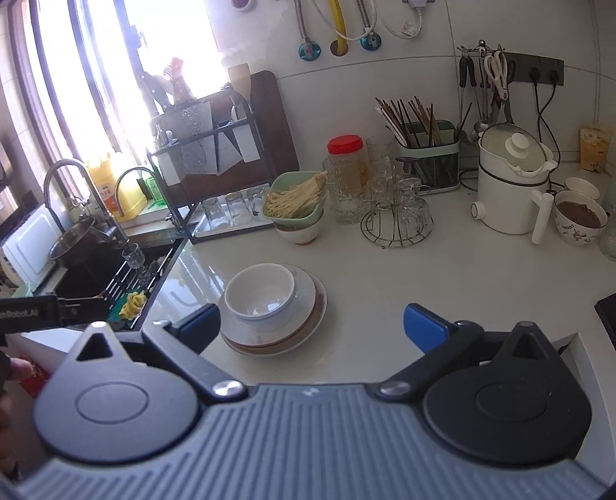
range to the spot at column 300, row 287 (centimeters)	49.0
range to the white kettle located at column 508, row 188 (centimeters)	46.4
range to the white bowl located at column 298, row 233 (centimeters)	60.8
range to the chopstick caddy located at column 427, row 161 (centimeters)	66.1
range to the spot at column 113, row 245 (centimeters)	89.9
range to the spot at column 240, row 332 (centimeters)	44.6
